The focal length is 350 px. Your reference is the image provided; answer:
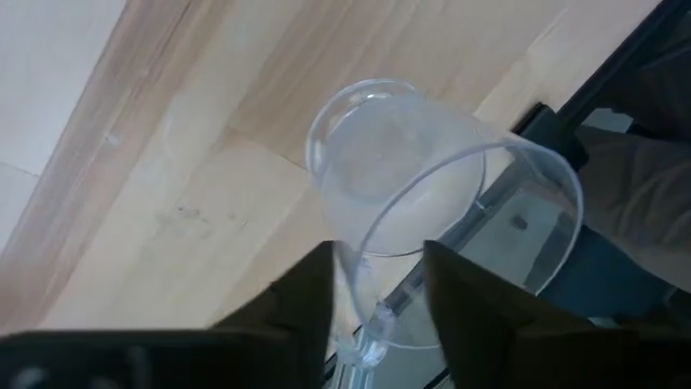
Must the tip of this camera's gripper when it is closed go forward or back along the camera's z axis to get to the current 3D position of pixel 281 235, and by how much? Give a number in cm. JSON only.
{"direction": "forward", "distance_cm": 6.6}

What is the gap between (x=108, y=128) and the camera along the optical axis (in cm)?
12.9

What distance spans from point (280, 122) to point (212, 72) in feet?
0.105

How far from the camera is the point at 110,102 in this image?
4.94 inches

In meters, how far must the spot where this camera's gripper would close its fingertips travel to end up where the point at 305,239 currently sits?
0.079

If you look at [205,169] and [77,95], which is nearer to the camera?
[77,95]

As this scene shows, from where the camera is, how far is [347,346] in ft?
0.749

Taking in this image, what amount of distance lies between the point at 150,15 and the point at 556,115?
18.7 centimetres

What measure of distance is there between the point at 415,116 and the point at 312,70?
4.9 centimetres

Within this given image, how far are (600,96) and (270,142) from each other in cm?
17.8

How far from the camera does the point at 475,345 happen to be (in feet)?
0.235

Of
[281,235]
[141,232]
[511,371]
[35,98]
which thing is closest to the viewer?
[511,371]

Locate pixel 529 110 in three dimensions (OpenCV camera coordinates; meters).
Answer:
(0.096, -0.046, 0.183)

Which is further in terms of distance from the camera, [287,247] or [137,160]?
[287,247]

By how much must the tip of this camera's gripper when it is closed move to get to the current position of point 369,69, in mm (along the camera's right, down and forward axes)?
(-1, -73, 38)

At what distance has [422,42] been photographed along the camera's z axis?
148mm

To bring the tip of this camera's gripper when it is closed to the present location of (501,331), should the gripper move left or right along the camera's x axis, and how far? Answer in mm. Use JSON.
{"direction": "right", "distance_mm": 17}

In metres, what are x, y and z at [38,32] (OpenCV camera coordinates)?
(-0.099, -0.052, 0.110)

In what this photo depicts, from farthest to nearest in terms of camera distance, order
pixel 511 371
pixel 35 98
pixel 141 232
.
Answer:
pixel 141 232 → pixel 35 98 → pixel 511 371

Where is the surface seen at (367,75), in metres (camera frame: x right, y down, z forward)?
(0.008, -0.052, 0.148)

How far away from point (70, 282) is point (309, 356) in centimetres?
14.6

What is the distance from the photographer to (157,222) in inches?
6.02

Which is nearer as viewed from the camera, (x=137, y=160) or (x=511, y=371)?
(x=511, y=371)

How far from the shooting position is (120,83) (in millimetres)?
123

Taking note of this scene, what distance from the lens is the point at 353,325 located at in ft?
0.738

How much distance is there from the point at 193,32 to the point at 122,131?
4.6cm

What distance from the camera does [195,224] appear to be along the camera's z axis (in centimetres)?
15.9
